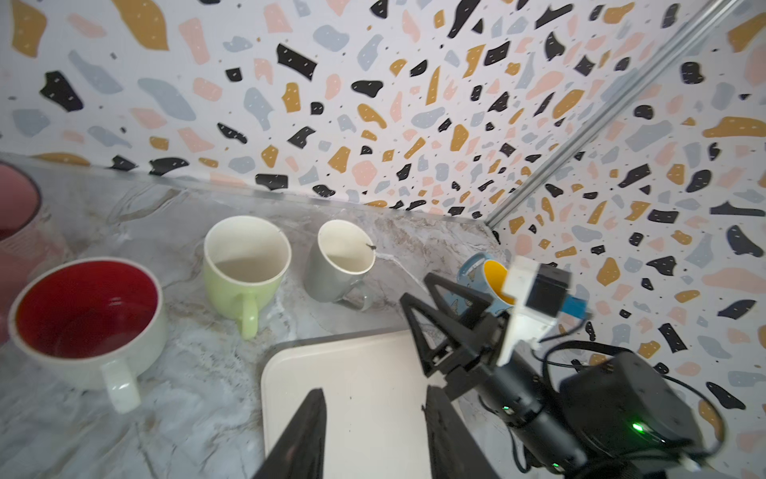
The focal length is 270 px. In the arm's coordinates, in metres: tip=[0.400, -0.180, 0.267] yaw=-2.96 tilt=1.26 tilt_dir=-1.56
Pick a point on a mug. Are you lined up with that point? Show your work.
Mug: at (89, 320)
Going straight down, the gripper lands at: (256, 474)
Error right in the picture ≈ -0.184 m
Error up in the picture ≈ 0.098 m
Picture right, in the arm's axes = (cos(yaw), sin(yaw)) = (cos(-2.96), sin(-2.96)) = (-0.984, -0.181)
Picture up, in the arm's axes = (-sin(yaw), cos(yaw)) = (0.181, -0.984)
Move = error right · picture right + error up · picture up = -0.184 · (-0.984, -0.181) + 0.098 · (0.181, -0.984) = (0.199, -0.063) m
Target = tip + move = (0.400, -0.180) + (0.199, -0.063) = (0.599, -0.243) m
Length of the move = √(0.199² + (-0.063)²) = 0.209 m
Lined up (within 0.02 m)? 0.209 ≥ 0.02, so no
